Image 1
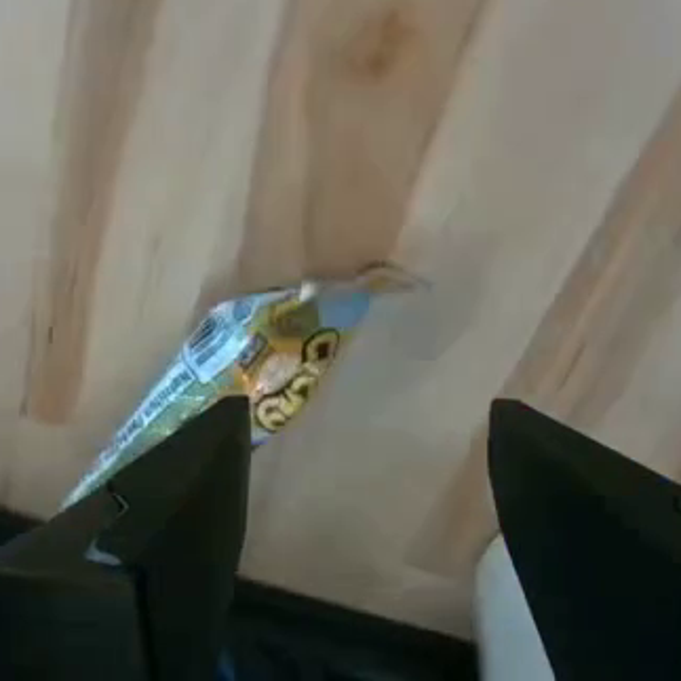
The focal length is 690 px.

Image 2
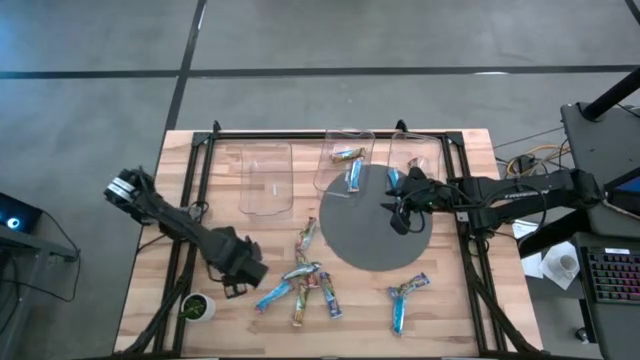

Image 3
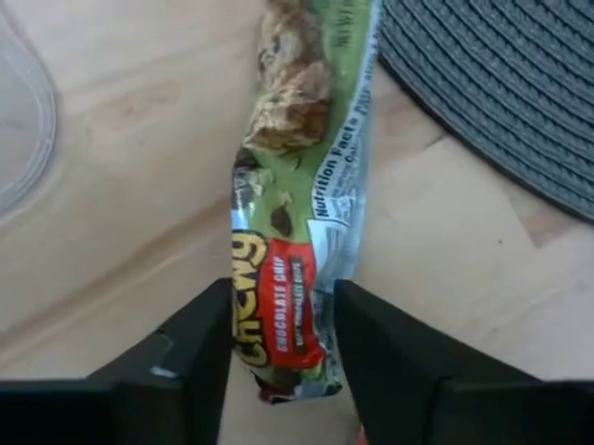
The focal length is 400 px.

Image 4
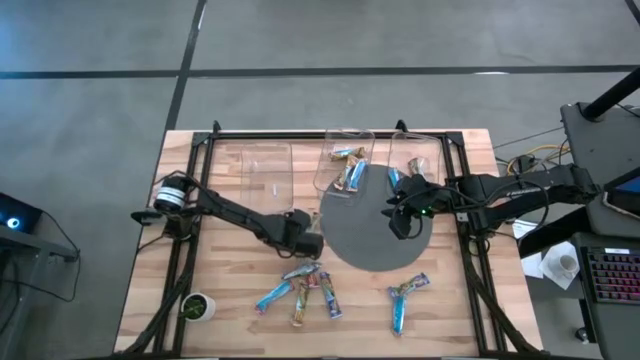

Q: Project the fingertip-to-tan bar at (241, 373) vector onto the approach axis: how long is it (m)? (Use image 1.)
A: 0.057
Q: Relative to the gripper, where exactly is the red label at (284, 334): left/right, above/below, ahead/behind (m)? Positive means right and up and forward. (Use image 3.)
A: (-0.001, -0.001, -0.017)
